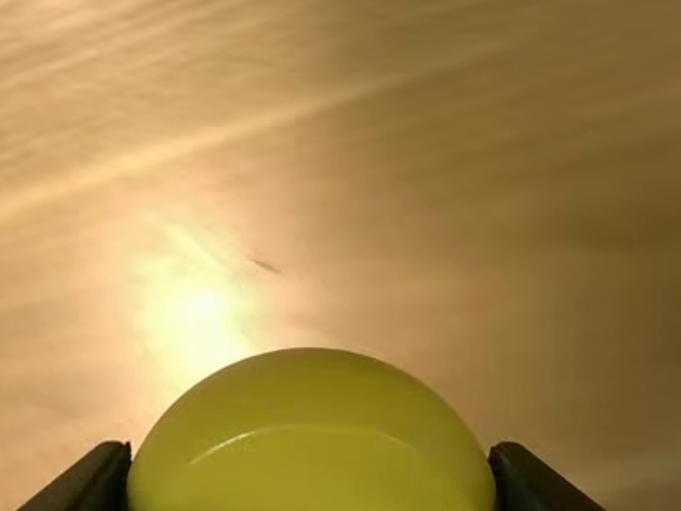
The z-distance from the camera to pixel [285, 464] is 8 cm.
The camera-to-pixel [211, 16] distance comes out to 21 cm.
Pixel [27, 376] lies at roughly 24 cm from the camera.
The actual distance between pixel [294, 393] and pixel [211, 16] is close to 17 cm.
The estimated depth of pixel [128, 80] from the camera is 22 cm.
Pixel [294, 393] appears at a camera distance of 8 cm.
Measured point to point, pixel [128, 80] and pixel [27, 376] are 12 cm apart.
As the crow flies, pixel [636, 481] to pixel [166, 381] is 18 cm.
